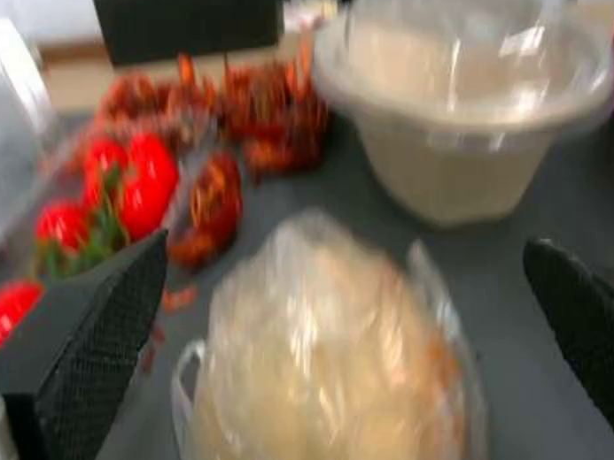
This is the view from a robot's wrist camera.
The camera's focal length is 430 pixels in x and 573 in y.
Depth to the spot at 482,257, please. about 20 centimetres
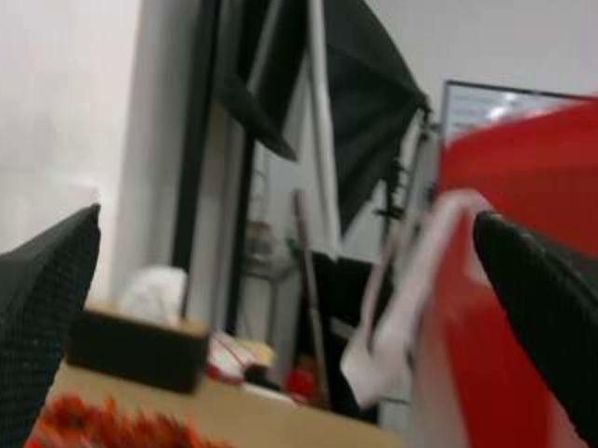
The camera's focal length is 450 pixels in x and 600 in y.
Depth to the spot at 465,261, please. about 25 centimetres
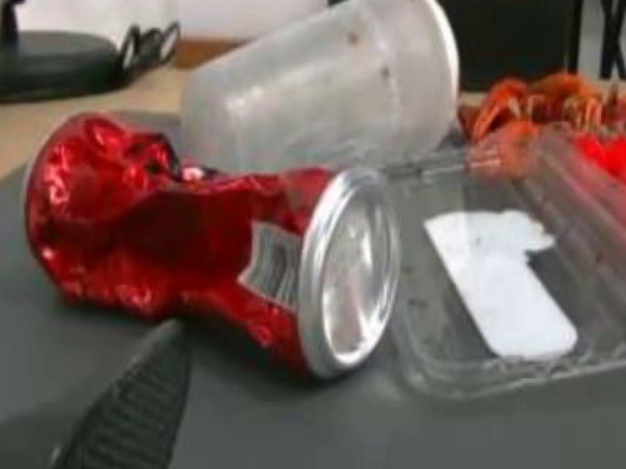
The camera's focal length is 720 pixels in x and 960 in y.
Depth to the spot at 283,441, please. about 21 centimetres
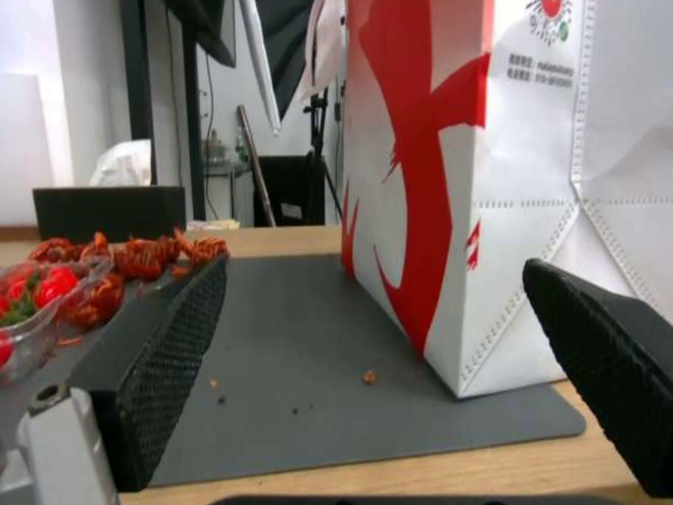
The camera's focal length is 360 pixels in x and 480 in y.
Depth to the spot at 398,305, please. about 29 centimetres
